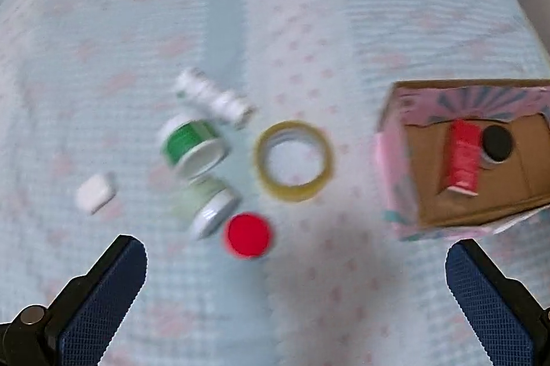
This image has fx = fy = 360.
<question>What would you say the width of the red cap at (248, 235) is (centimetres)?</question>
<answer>5.6 centimetres</answer>
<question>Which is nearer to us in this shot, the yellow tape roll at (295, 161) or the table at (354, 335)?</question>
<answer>The table</answer>
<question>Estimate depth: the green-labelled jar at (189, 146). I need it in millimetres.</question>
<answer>406 millimetres</answer>
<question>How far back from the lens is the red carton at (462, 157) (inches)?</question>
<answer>16.7 inches</answer>
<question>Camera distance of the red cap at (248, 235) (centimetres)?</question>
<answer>38.9 centimetres</answer>
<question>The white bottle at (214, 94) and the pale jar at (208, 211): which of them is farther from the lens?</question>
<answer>The white bottle</answer>
